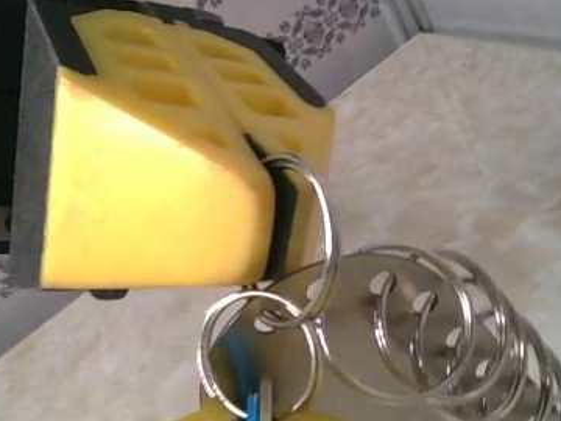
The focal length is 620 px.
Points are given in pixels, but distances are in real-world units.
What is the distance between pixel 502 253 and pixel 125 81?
397mm

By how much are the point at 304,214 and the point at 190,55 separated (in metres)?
0.046

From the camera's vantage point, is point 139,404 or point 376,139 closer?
point 139,404

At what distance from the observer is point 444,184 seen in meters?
0.537

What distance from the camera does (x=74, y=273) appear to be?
0.299 ft

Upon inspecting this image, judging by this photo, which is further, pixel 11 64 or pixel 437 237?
pixel 437 237

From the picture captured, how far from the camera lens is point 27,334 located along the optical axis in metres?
0.761

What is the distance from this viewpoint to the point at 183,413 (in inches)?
19.01

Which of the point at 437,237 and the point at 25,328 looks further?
the point at 25,328

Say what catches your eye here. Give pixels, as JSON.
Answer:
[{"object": "small silver split ring", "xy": [223, 356]}, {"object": "larger keyring", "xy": [314, 233]}, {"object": "chain", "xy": [486, 360]}]

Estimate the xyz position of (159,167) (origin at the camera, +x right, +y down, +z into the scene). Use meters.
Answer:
(-0.017, -0.006, 0.084)

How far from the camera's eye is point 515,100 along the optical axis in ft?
1.894

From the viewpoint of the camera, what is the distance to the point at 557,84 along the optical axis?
560mm

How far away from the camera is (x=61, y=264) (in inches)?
3.60

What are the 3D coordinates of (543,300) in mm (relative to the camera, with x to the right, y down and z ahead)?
(167, 57, 397)

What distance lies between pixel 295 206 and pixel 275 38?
0.727 metres

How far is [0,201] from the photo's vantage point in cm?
14.4

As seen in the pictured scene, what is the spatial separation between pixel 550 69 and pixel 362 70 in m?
0.301
